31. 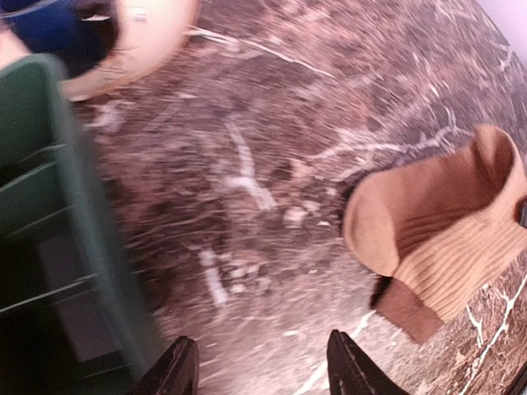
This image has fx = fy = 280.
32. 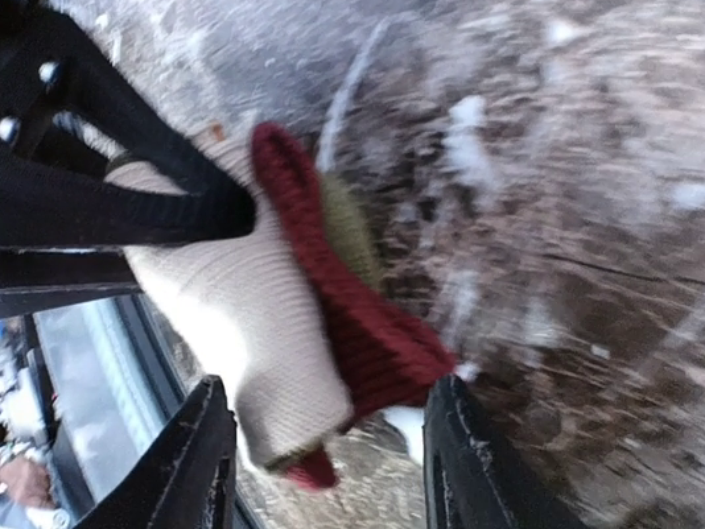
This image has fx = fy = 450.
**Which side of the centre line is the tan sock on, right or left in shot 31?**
Right

